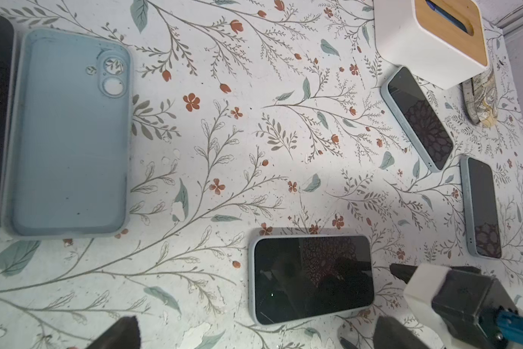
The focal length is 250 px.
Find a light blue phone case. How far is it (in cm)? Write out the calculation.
Pixel: (68, 164)
Edge pixels: (63, 237), (73, 33)
Apparent size = sqrt((73 - 63)^2 + (237 - 33)^2) = 204 px
Real size ≈ 15.4 cm
Distance from the camera = focal length * real size / apparent size = 250 * 15.4 / 204 = 18.9 cm
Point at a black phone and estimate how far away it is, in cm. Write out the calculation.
Pixel: (476, 172)
Edge pixels: (476, 159), (485, 257)
Apparent size = sqrt((485 - 476)^2 + (257 - 159)^2) = 98 px
Real size ≈ 14.6 cm
Distance from the camera = focal length * real size / apparent size = 250 * 14.6 / 98 = 37.2 cm
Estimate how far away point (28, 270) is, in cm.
17.2
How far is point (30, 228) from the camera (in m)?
0.18
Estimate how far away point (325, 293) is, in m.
0.25
